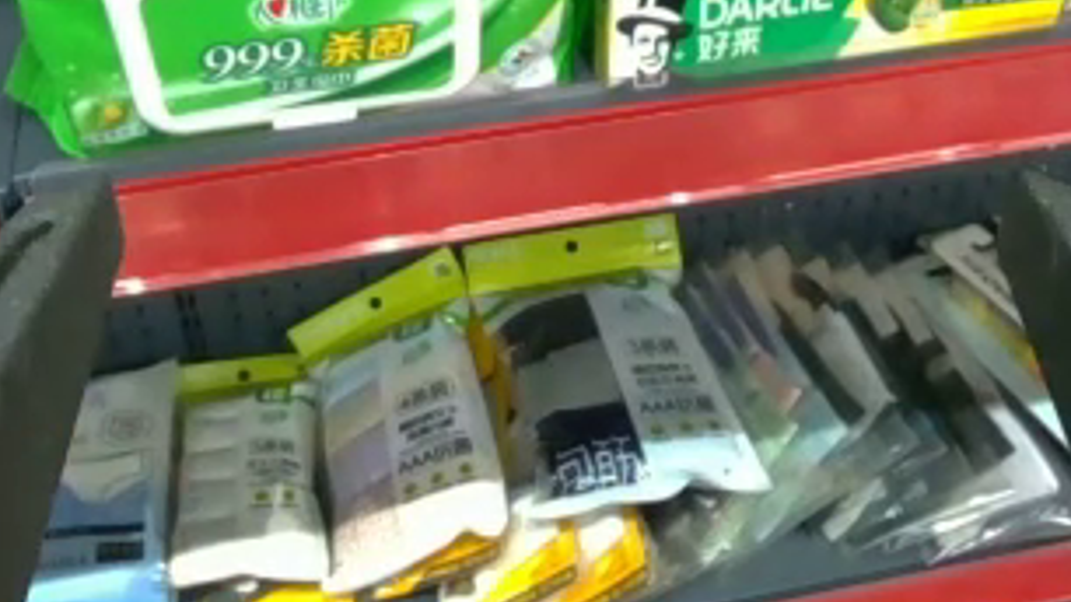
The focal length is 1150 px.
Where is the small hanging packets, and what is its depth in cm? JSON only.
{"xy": [397, 449], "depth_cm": 81.8}
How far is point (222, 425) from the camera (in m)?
0.83
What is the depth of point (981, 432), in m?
1.02
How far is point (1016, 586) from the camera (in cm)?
101.2
